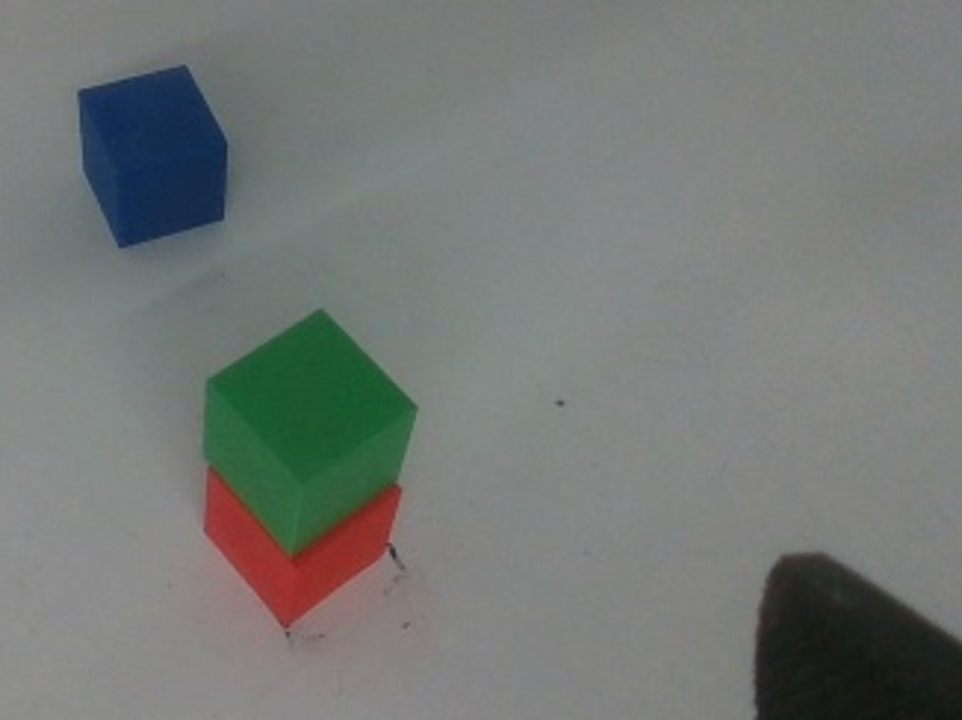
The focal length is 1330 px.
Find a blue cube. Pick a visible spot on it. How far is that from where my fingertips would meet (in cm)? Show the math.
Where the fingertips would meet: pixel (360, 652), depth ~ 11.9 cm
Blue cube: pixel (149, 128), depth ~ 56.3 cm
Ahead = object depth - fingertip depth = 56.3 - 11.9 = 44.4 cm
Right of the fingertips ~ -7.5 cm
Down from the fingertips ~ -11.4 cm
Total distance = sqrt(ahead**2 + right**2 + down**2) = sqrt(44.4**2 + (-7.5)**2 + (-11.4)**2) = 46.4 cm
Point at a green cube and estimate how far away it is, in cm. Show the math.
Position in the image: (308, 411)
Opposite edges: (245, 356), (368, 500)
Size in the image = sqrt((368 - 245)**2 + (500 - 356)**2) = 189 px
True size ~ 6.5 cm
Distance = focal length * true size / size in the image = 1330 * 6.5 / 189 = 45.7 cm
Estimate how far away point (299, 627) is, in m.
0.49
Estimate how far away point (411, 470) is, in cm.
53.2
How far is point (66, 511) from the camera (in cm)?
51.3
